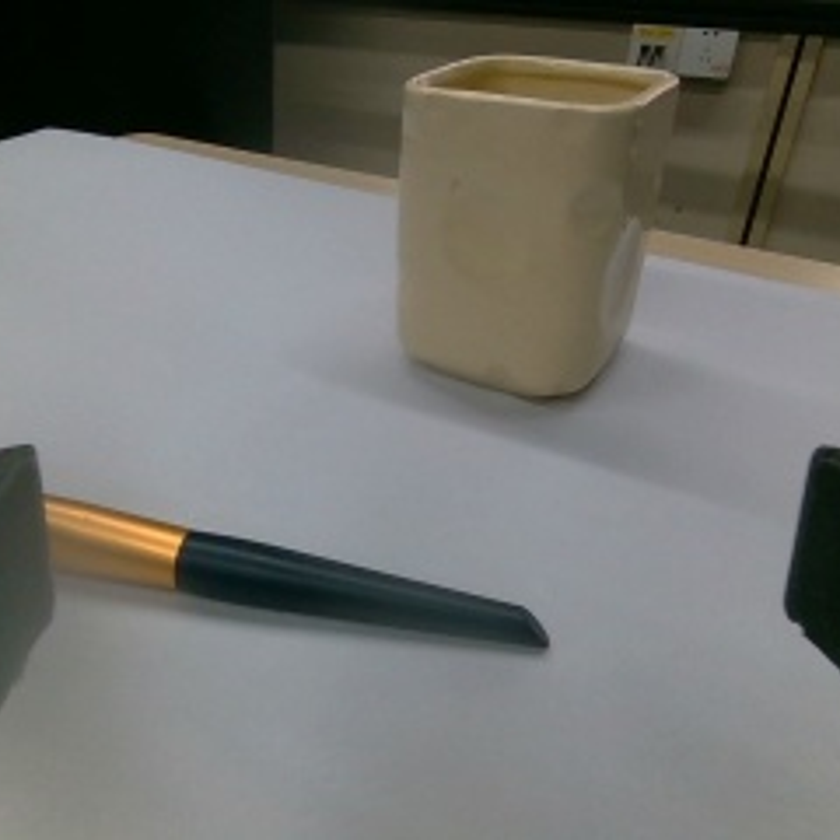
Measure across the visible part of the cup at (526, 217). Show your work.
Actual size ≈ 13.4 cm
Endpoints: (507, 391), (544, 57)
Size in the image = √((544 − 507)² + (391 − 57)²) = 336 px
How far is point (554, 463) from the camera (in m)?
0.258
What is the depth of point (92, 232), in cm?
44.6
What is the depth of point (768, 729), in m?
0.173
